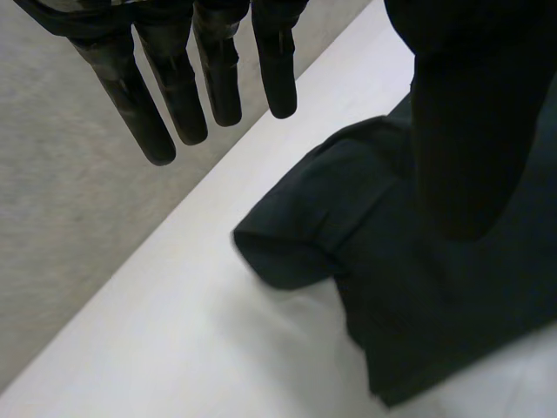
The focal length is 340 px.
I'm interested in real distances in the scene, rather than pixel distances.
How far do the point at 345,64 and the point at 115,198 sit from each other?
0.458m

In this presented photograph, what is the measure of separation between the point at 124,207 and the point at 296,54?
46.0cm

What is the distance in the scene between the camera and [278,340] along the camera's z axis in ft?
0.930

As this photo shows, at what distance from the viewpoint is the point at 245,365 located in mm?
279

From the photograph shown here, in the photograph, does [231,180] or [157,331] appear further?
[231,180]

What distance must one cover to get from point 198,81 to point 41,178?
29.4 centimetres

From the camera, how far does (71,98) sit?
0.497 meters

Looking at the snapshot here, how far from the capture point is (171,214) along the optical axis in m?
0.593

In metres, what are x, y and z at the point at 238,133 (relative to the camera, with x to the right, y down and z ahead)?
(-0.078, -0.151, 0.659)

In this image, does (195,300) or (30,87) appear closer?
(195,300)

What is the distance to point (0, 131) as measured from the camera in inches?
17.99

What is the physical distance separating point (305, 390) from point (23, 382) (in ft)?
1.511

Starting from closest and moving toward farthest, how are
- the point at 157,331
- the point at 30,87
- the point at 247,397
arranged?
the point at 247,397 < the point at 157,331 < the point at 30,87

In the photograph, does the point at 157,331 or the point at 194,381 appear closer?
the point at 194,381

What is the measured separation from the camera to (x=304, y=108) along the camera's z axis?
58.4cm

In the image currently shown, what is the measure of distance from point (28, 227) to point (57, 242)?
0.138ft

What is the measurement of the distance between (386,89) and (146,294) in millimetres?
422

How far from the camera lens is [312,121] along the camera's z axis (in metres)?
0.526

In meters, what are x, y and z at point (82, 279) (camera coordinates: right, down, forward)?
(-0.312, 0.106, 0.536)

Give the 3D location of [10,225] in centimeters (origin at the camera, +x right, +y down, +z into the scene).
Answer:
(-37.9, 1.9, 47.6)

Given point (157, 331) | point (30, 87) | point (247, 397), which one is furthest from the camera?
point (30, 87)

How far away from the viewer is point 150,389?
312 mm

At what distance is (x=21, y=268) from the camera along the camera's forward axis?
0.490m
